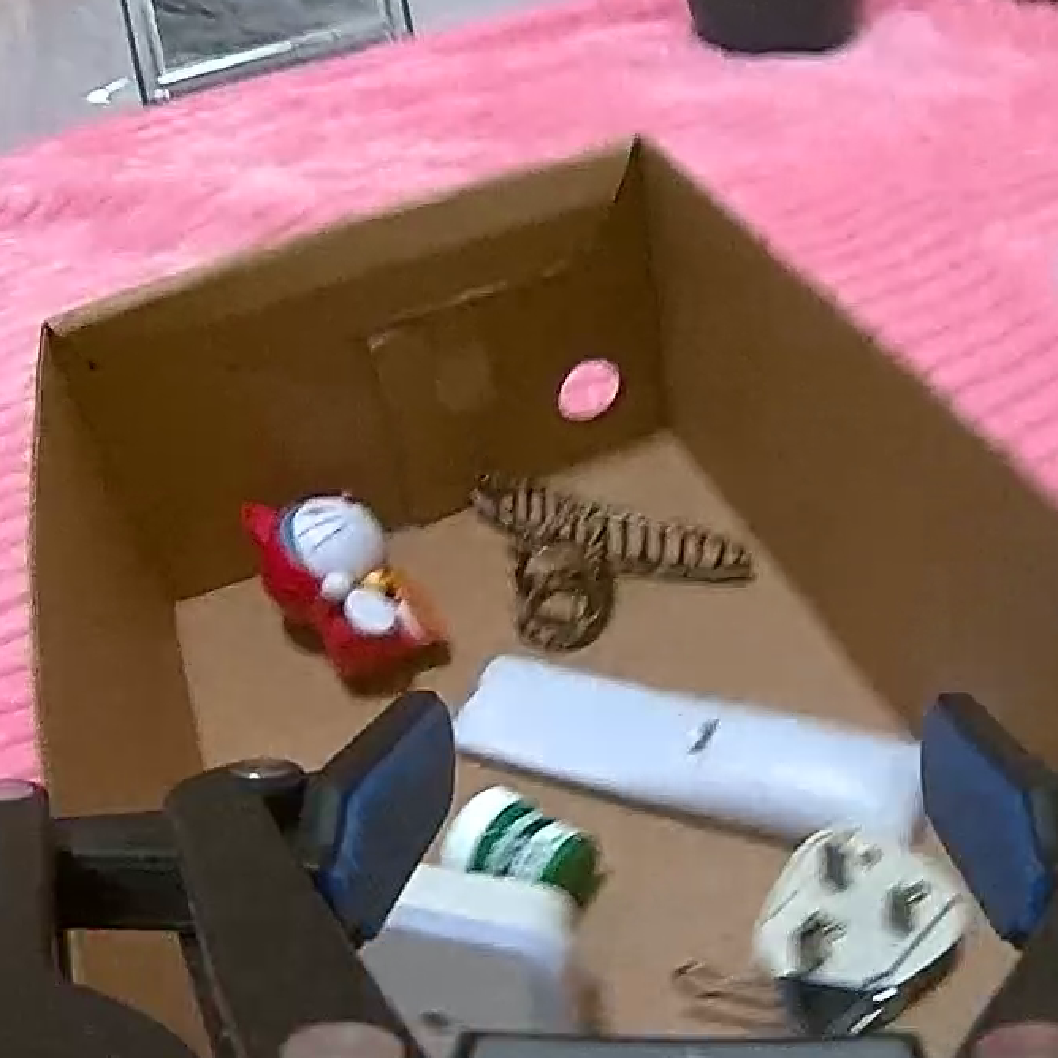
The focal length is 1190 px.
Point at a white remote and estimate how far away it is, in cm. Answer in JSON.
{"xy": [688, 762], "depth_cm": 33.1}
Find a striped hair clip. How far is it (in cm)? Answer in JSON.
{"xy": [602, 556], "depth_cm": 40.9}
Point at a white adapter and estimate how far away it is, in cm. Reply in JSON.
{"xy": [469, 954], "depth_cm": 24.6}
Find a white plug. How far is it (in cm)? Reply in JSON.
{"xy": [854, 920], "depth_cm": 28.2}
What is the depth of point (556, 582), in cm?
39.9
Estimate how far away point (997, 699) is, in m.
0.289
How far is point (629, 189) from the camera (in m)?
0.397
